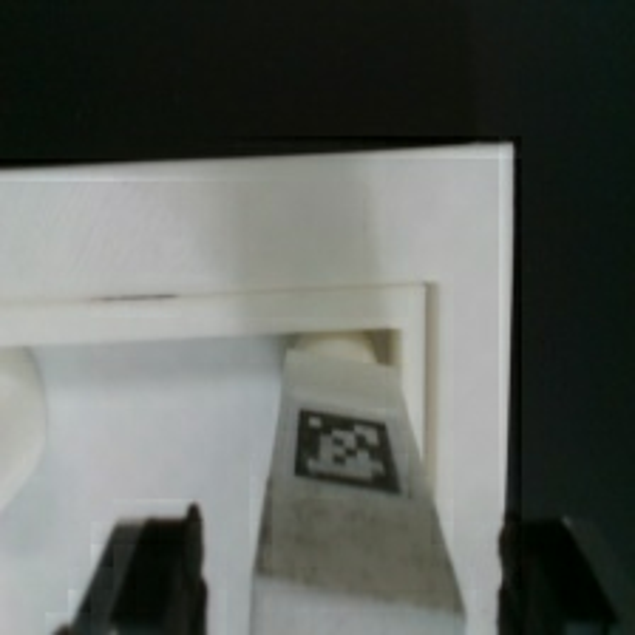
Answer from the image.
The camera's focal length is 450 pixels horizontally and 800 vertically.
Seen from the camera, point (x=270, y=386) lies at a depth of 15.4 cm.
The actual distance between point (x=619, y=545) and point (x=423, y=154) is close to 11.6 cm.
Between point (x=599, y=418) and point (x=120, y=180), the object deeper in the scene is point (x=599, y=418).
